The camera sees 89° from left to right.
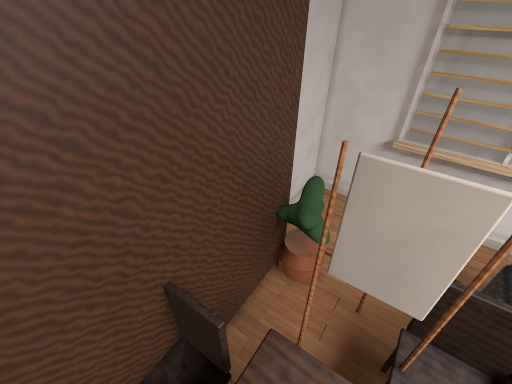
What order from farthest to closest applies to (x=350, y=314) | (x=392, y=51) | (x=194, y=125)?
1. (x=392, y=51)
2. (x=350, y=314)
3. (x=194, y=125)

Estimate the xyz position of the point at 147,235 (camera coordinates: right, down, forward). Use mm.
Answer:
(-384, 154, 926)

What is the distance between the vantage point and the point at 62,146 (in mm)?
609

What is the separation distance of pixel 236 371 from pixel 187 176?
1350mm

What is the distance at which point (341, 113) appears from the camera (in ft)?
8.782

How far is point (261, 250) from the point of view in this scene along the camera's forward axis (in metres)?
1.902

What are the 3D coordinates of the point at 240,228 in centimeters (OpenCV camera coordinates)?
(-8.9, 21.0, 150.4)

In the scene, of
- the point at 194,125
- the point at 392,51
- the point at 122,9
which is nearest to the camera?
the point at 122,9

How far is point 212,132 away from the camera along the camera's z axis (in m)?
1.021

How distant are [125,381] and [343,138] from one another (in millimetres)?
2638

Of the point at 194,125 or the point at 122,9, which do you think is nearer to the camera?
the point at 122,9

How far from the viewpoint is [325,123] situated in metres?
2.830

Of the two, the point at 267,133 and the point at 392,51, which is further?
the point at 392,51

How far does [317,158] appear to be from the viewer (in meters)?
3.108

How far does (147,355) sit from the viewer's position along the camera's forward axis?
1.180 m

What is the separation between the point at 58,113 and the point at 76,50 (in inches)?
5.58

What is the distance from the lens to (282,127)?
1.499 metres

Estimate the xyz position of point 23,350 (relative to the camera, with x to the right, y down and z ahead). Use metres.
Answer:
(-0.622, 0.424, 0.700)

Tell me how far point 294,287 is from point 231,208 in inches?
43.71

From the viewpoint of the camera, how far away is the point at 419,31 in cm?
201.6

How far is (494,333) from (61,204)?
164.9 cm

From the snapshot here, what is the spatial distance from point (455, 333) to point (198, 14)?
5.484ft

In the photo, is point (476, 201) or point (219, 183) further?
point (219, 183)
